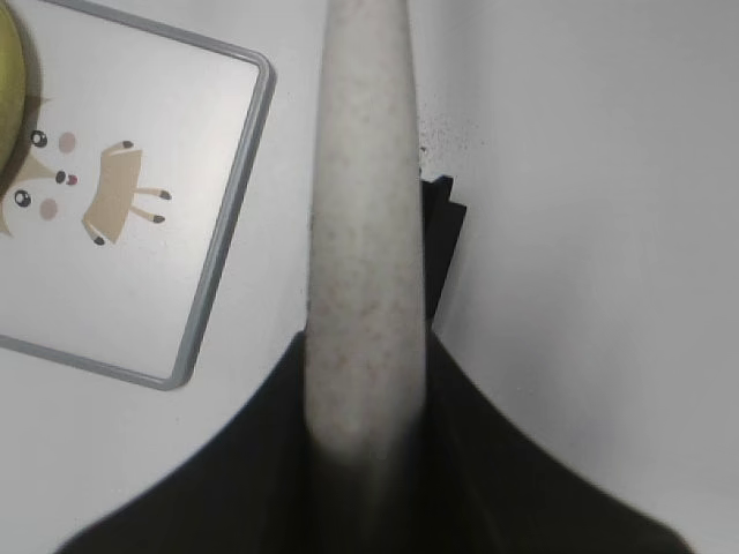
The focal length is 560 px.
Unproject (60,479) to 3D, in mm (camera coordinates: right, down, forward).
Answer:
(-201, 145, 369)

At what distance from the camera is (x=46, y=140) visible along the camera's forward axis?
0.352 metres

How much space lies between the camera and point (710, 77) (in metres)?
0.360

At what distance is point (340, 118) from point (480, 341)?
0.295m

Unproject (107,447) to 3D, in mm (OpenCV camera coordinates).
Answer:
(-170, 124, 369)

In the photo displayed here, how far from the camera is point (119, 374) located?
0.360 meters

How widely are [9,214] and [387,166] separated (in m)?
0.346

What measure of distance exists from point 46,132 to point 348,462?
34.7 centimetres

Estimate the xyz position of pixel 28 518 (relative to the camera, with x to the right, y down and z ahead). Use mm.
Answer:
(-223, 171, 370)

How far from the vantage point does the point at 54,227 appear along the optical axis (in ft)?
1.165

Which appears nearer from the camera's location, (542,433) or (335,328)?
(335,328)

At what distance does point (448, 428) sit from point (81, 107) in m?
0.351

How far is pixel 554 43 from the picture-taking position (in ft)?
1.174

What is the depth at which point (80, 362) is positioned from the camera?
36.1 centimetres

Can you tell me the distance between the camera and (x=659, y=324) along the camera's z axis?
1.212ft

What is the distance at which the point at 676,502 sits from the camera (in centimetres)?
37.8

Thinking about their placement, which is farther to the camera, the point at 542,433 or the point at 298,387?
the point at 542,433

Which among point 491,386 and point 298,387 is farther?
point 491,386

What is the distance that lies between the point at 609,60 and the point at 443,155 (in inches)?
4.67

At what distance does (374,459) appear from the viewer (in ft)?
0.287

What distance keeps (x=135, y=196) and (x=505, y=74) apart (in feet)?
0.800
